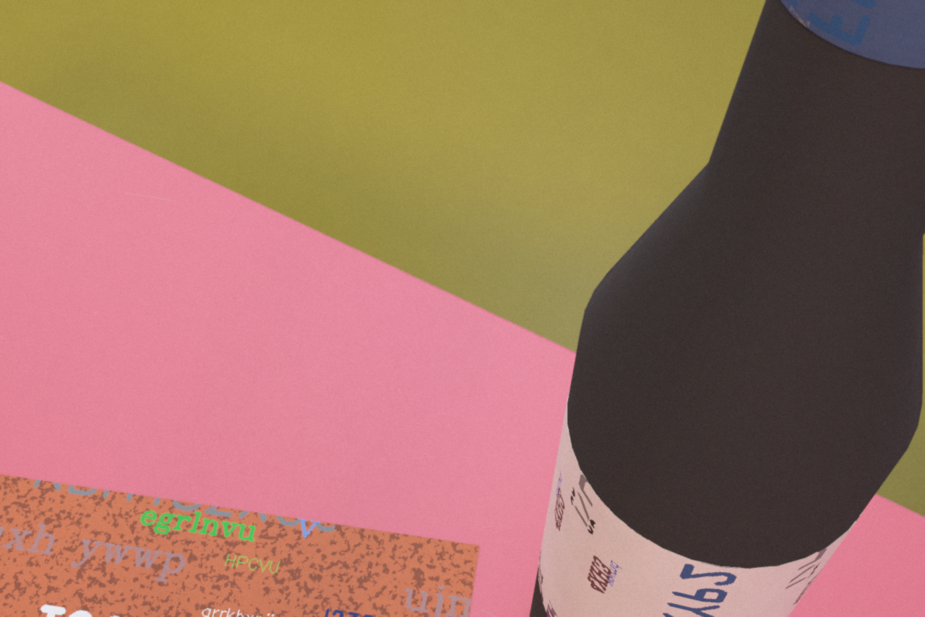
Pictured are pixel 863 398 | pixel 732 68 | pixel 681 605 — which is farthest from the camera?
pixel 732 68

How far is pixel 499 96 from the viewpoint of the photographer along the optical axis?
4.524ft

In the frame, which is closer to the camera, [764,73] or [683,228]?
[764,73]

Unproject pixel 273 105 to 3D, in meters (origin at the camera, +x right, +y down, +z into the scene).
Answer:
(-0.251, -0.269, 1.361)

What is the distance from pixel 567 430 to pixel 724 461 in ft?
0.143

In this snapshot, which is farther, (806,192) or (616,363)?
(616,363)

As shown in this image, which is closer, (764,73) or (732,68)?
(764,73)

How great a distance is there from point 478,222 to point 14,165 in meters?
0.861

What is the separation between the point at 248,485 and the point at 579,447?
0.157 metres

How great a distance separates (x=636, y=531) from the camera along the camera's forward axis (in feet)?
0.607

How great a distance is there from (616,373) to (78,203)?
284mm

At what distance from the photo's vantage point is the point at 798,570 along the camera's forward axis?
187 mm

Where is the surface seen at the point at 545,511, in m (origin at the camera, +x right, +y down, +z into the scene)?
(0.026, 0.062, 0.314)

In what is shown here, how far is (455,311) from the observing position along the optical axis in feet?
1.183

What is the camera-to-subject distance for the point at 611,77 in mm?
1406

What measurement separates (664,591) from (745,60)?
0.348 feet

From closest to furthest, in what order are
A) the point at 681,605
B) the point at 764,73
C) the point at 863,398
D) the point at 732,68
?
the point at 764,73, the point at 863,398, the point at 681,605, the point at 732,68

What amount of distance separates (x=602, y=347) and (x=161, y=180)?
0.270m

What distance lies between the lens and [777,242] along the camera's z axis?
0.138m

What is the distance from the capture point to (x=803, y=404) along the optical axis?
0.152 meters

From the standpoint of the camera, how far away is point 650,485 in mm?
172

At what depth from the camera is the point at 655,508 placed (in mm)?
176

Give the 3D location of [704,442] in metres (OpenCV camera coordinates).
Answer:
(0.038, 0.021, 0.160)
